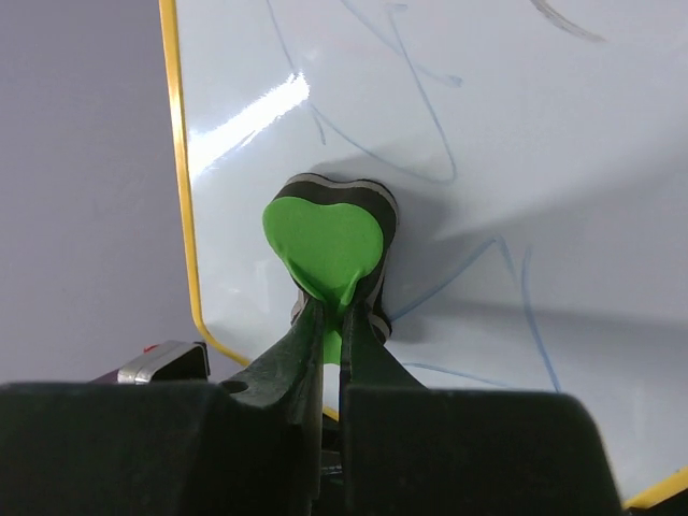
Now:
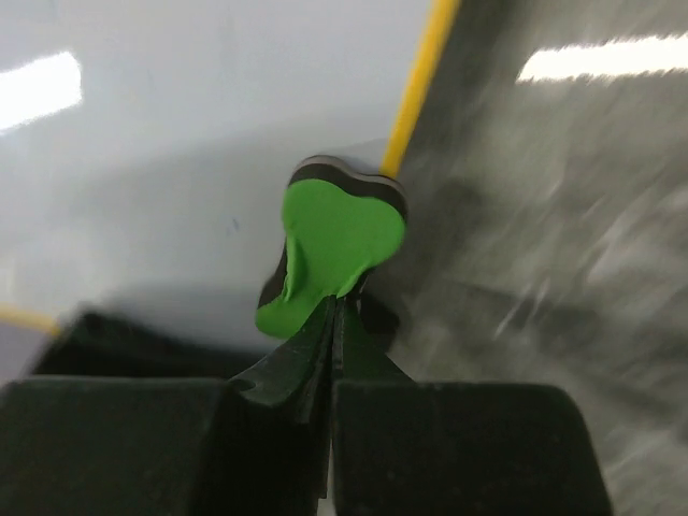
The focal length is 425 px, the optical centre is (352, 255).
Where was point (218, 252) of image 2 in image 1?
hidden
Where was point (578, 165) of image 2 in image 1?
out of view
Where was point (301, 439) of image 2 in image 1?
on the gripper
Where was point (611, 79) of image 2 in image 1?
out of view
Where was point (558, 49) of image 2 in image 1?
out of view
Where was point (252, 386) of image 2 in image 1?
on the gripper
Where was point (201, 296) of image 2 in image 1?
hidden
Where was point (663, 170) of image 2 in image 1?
out of view
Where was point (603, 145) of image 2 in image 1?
out of view
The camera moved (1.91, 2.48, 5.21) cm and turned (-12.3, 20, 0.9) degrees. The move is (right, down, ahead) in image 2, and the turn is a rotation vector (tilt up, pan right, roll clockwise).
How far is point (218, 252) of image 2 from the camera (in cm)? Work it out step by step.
In image 1: hidden, so can't triangulate
Depth ≈ 16.4 cm
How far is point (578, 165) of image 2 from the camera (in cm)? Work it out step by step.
In image 1: out of view, so can't triangulate
Depth ≈ 12.0 cm
